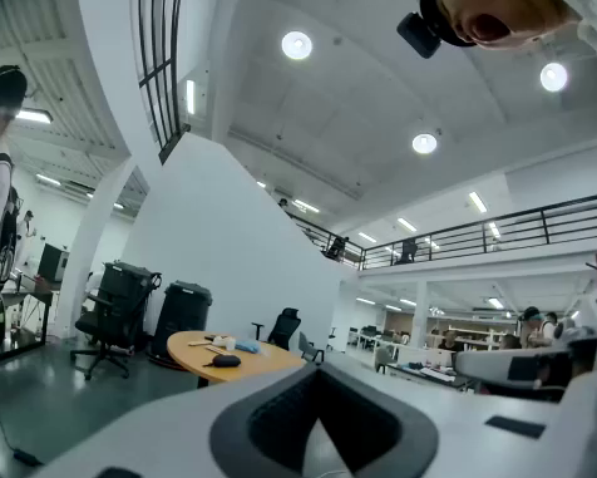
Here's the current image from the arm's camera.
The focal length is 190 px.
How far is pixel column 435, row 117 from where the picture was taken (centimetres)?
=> 347.8
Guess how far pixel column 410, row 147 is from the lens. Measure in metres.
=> 4.519
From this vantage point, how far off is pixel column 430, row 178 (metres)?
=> 4.556
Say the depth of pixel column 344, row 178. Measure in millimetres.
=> 6689
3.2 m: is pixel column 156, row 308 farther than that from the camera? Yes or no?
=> No
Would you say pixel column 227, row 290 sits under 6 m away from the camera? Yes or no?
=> Yes
